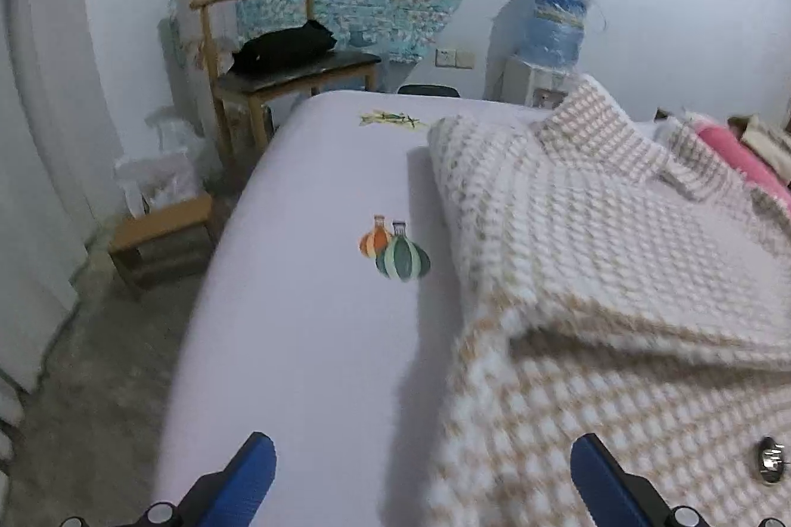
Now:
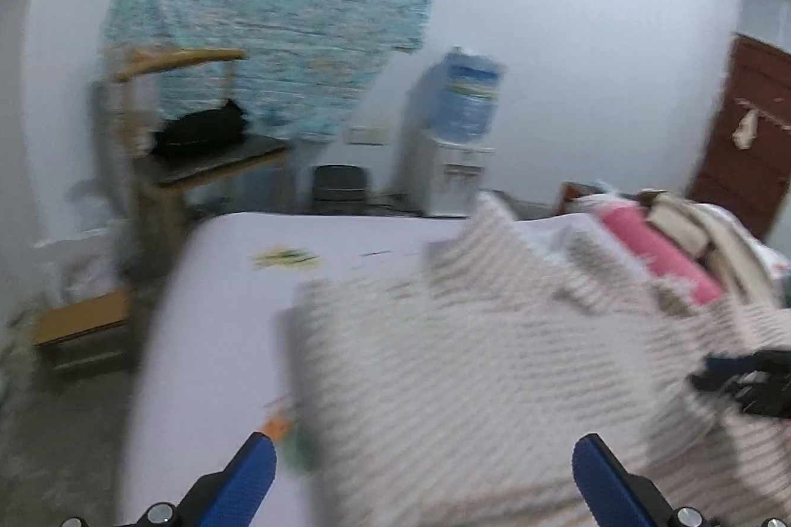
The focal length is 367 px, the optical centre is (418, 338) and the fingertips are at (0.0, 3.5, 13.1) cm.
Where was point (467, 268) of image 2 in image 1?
[574, 132]
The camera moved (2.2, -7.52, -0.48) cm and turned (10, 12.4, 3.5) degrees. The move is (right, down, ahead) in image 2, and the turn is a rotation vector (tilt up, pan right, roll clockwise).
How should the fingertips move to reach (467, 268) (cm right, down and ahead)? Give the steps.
Same point in image 1: (574, 132)
Lens distortion: too large to triangulate
Depth by eye ≈ 32.6 cm
Right of the camera = (x - centre x) * depth / focal length = (467 - 418) * 32.6 / 367 = 4.4 cm
Down from the camera = (y - centre y) * depth / focal length = (268 - 338) * 32.6 / 367 = -6.2 cm
From the fingertips = (right, down, depth) - fingertips = (4.4, -6.2, 32.6) - (0.0, 3.5, 13.1) = (4.4, -9.7, 19.5) cm
Between the fingers? no
